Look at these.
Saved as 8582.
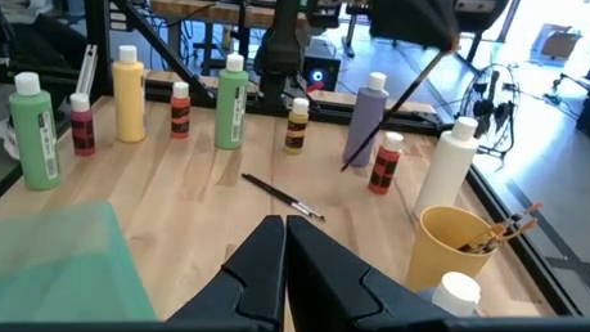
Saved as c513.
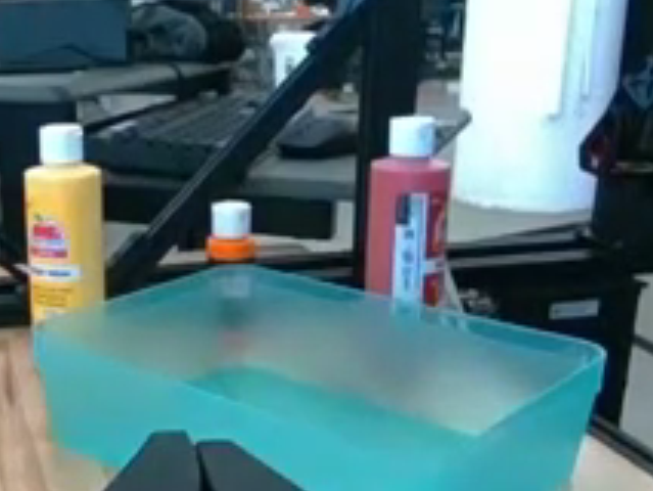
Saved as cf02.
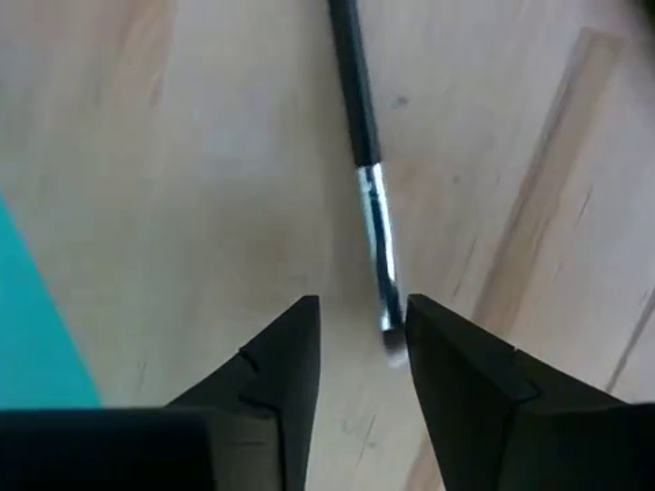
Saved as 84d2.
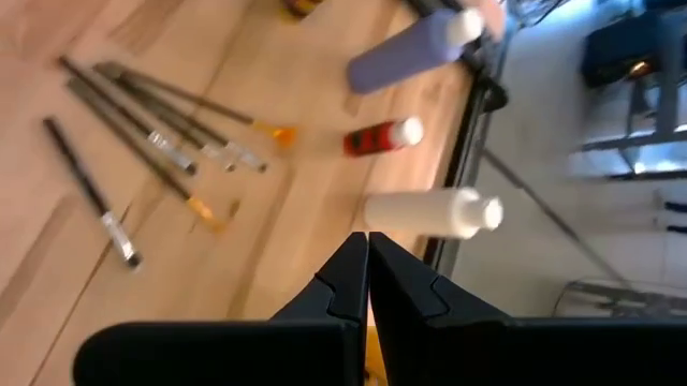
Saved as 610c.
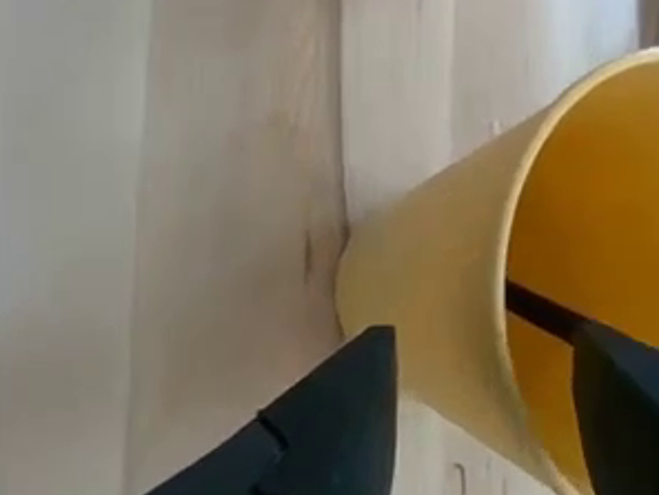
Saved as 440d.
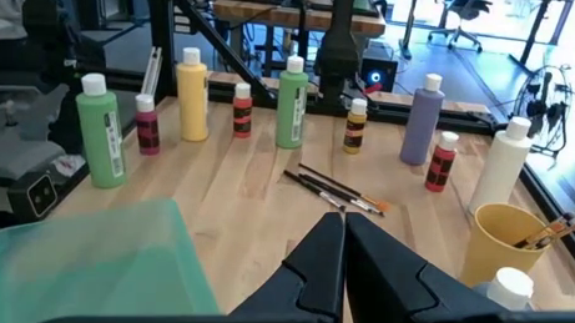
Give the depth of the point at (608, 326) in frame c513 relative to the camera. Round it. 103 cm
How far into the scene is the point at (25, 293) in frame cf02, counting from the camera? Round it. 11 cm
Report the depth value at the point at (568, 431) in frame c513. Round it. 51 cm
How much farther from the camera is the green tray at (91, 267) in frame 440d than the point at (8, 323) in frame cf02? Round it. 37 cm
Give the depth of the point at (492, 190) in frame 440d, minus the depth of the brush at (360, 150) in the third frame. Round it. 48 cm
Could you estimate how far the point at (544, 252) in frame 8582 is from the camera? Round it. 202 cm
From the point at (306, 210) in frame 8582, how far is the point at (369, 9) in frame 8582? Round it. 33 cm
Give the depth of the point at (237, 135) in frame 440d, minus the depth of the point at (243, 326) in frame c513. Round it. 12 cm
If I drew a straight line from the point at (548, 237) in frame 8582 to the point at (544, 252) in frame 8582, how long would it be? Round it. 15 cm
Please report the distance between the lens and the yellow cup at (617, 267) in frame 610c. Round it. 16 cm
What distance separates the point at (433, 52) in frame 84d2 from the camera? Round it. 33 cm
